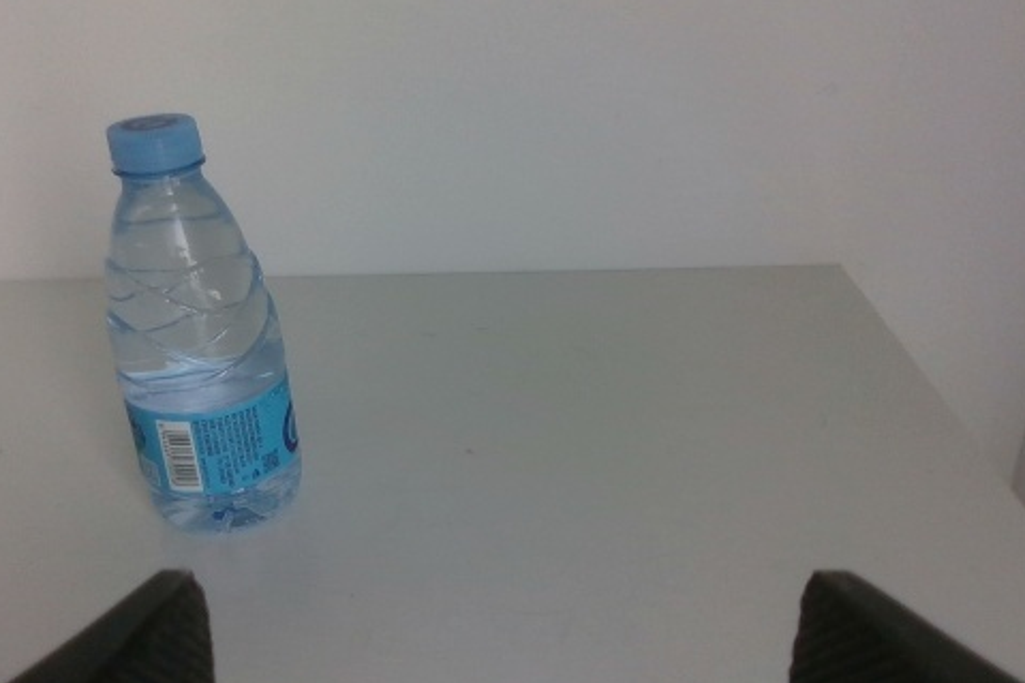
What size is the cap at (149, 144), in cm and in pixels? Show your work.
Actual size ≈ 3.0 cm
Edge pixels: (112, 152), (198, 135)
Size in the image = √((198 - 112)² + (152 - 135)²) = 88 px
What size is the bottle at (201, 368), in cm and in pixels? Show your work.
Actual size ≈ 16.8 cm
Edge pixels: (151, 116), (234, 528)
Size in the image = √((234 - 151)² + (528 - 116)²) = 420 px
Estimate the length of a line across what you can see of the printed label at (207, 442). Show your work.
Actual size ≈ 6.3 cm
Edge pixels: (140, 453), (294, 430)
Size in the image = √((294 - 140)² + (453 - 430)²) = 156 px
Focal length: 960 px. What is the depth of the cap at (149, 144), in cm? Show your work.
Depth = focal length · actual size / size in the image = 960 · 3.0 / 88 = 32.7 cm
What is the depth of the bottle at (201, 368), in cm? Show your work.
Depth = focal length · actual size / size in the image = 960 · 16.8 / 420 = 38.4 cm
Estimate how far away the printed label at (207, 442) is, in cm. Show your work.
Depth = focal length · actual size / size in the image = 960 · 6.3 / 156 = 38.8 cm
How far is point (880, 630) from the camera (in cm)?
9.7
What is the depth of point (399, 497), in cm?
42.7
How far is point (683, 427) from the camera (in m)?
0.468
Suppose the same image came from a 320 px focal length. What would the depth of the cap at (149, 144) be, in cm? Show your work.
Depth = focal length · actual size / size in the image = 320 · 3.0 / 88 = 10.9 cm
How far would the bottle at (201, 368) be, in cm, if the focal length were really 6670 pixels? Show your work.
Depth = focal length · actual size / size in the image = 6670 · 16.8 / 420 = 266.8 cm
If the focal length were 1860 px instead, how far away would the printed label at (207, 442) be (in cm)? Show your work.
Depth = focal length · actual size / size in the image = 1860 · 6.3 / 156 = 75.1 cm
